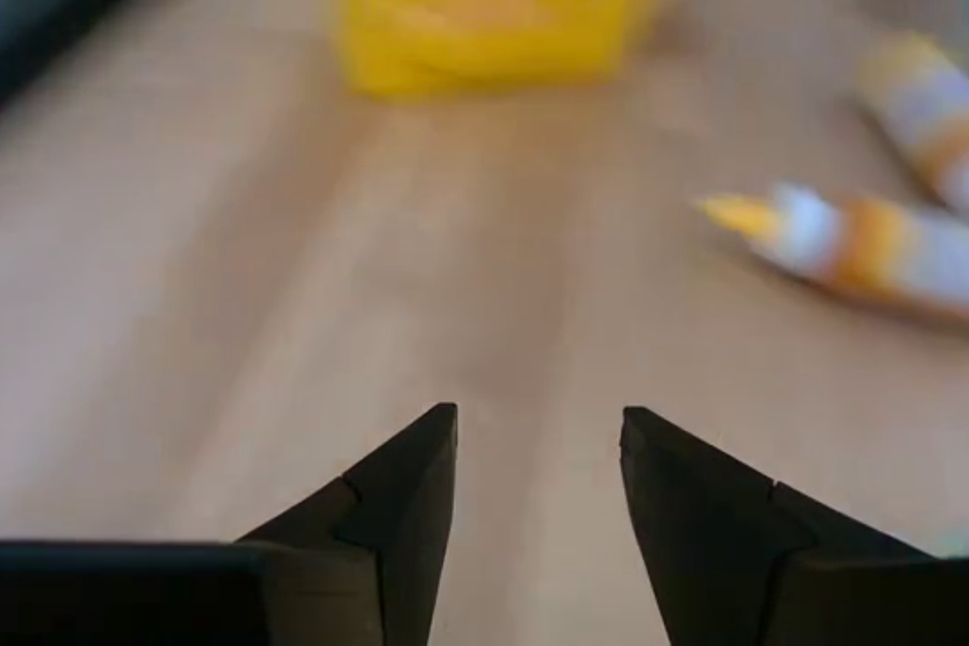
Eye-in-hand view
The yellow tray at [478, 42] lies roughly 20 cm from the fingertips.
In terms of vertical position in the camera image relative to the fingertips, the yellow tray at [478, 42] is further up.
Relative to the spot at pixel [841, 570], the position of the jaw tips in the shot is higher.
